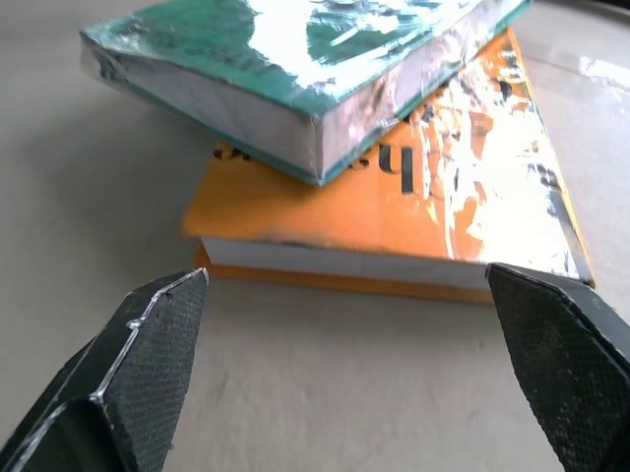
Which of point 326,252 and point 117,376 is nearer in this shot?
point 117,376

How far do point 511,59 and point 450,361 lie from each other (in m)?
0.193

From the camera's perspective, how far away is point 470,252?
14.4cm

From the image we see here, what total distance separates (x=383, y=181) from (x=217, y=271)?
8.1 cm

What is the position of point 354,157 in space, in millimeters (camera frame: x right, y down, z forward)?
(19, -33, 165)

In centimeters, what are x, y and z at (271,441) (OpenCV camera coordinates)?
(-1.3, 6.9, 12.9)

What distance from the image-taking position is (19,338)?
0.478 ft

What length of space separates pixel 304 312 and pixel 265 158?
0.065m

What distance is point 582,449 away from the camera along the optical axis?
0.066m

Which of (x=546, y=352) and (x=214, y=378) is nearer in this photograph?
(x=546, y=352)

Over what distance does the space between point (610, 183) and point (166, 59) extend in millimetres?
232

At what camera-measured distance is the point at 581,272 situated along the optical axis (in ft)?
0.463

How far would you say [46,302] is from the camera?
154 millimetres

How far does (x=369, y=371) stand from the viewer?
0.144m

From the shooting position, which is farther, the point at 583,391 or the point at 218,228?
the point at 218,228

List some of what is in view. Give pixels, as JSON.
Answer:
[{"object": "stacked books", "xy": [295, 40]}]

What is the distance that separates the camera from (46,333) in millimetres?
146

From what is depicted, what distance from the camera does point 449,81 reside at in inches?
8.51
